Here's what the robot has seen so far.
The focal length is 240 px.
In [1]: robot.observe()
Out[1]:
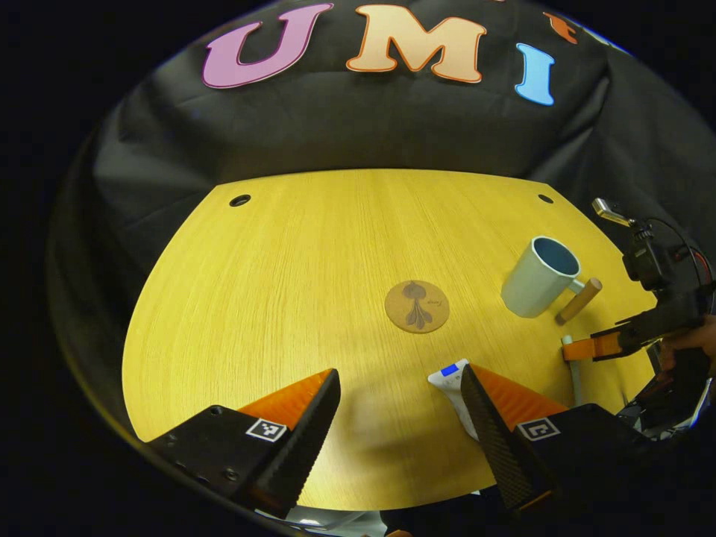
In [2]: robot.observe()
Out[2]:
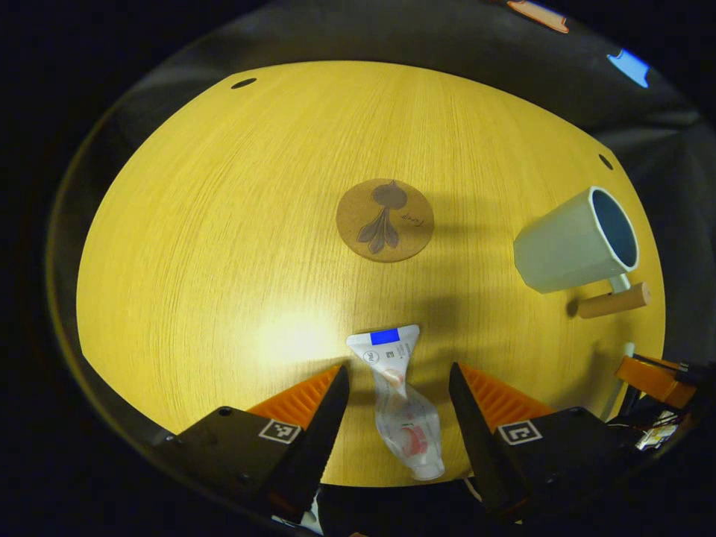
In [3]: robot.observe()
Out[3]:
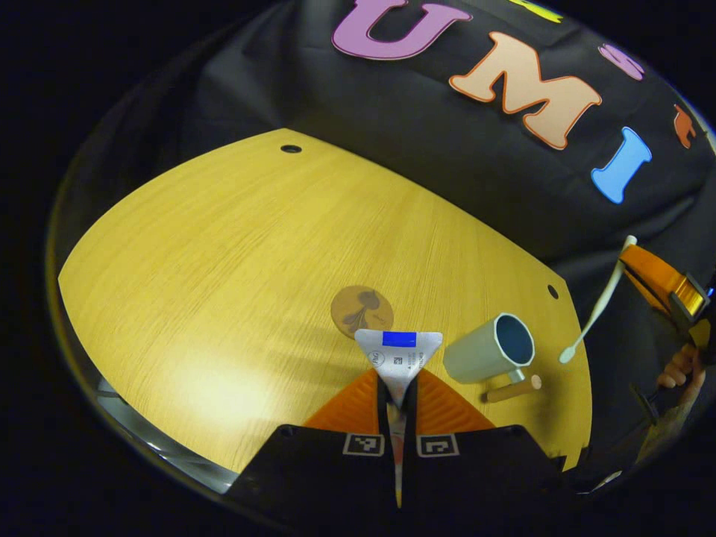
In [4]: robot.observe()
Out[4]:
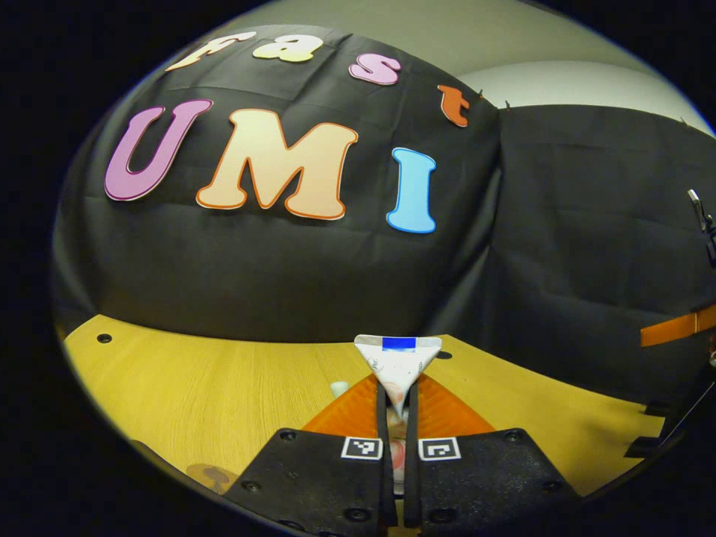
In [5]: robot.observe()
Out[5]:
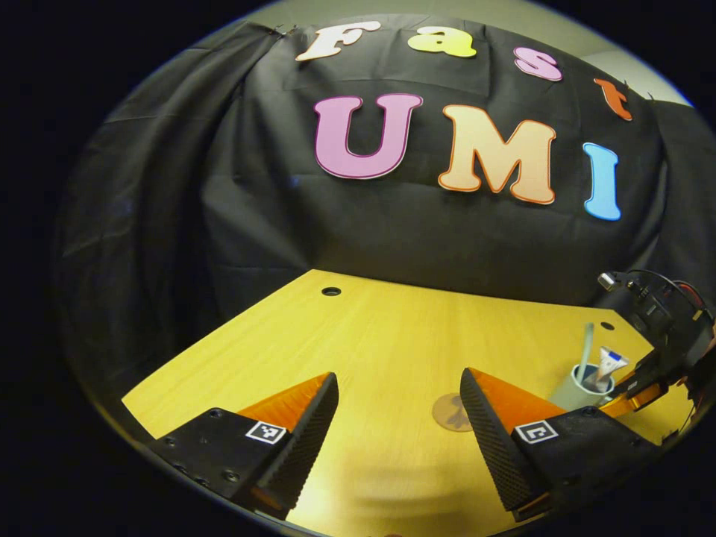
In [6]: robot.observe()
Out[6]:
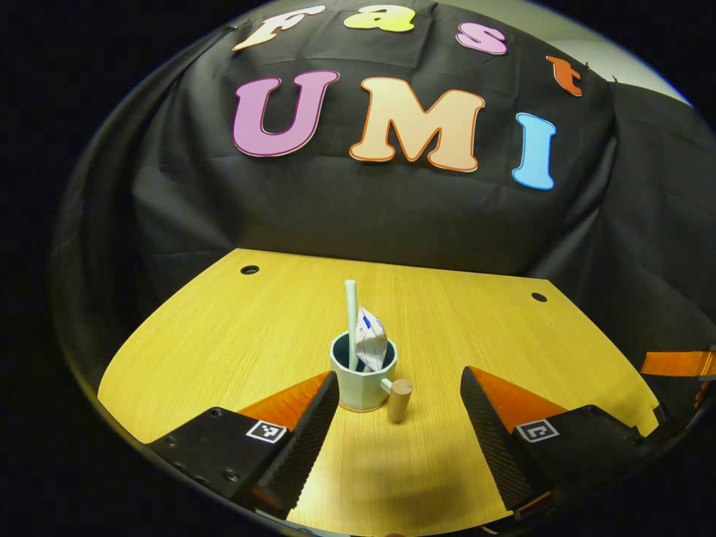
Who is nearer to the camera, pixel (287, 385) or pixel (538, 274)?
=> That would be pixel (287, 385).
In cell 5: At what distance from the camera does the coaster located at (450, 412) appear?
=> It's about 26.9 cm away.
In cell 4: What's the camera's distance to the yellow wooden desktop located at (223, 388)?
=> Close to 32.0 cm.
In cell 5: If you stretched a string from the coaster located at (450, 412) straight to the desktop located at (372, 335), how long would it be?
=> Approximately 25.0 cm.
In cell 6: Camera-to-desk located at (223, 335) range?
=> I'd say 39.8 cm.
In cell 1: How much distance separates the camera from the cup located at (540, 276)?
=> Approximately 18.5 cm.
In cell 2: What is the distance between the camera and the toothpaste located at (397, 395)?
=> The depth is 12.0 cm.
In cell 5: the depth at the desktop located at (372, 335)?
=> Maybe 48.5 cm.
